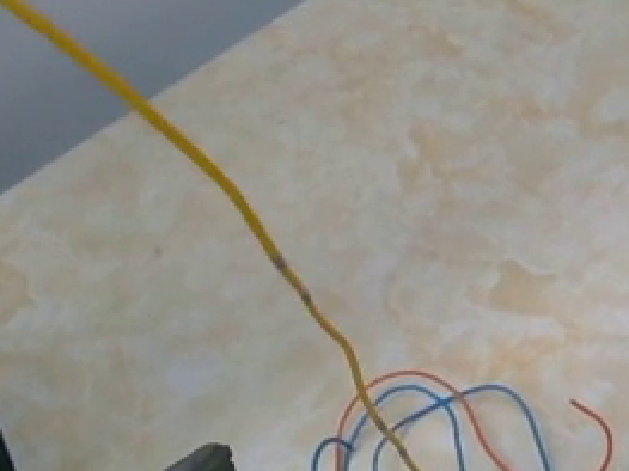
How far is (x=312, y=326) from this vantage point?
0.463 m

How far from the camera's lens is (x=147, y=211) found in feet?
1.899

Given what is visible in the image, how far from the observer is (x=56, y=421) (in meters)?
0.488

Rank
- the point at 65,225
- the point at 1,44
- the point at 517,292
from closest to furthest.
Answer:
the point at 517,292 < the point at 65,225 < the point at 1,44

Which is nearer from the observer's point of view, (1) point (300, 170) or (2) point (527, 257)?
(2) point (527, 257)

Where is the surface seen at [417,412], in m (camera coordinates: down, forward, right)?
(0.077, 0.402, 0.045)

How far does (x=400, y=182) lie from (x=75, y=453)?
0.699ft

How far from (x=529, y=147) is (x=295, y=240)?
133 millimetres

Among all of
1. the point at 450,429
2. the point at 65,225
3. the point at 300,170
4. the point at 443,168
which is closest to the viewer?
the point at 450,429

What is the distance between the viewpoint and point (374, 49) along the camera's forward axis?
0.604m

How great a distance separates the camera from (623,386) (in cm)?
36.9

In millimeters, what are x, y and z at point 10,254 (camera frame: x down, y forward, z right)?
(13, 603, -180)

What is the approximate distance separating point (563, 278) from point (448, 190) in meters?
0.093

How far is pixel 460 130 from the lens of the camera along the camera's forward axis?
0.520m

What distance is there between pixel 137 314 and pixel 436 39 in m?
0.244

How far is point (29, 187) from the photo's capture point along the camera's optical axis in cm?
64.6

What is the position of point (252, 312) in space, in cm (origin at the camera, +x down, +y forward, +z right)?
(3.9, 48.6, -3.0)

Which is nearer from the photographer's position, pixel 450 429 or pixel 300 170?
pixel 450 429

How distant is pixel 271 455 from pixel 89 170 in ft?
0.923

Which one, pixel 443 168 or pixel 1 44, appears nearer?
pixel 443 168

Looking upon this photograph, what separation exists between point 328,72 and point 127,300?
19.0 cm

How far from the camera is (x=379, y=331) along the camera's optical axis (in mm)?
443

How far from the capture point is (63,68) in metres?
0.692
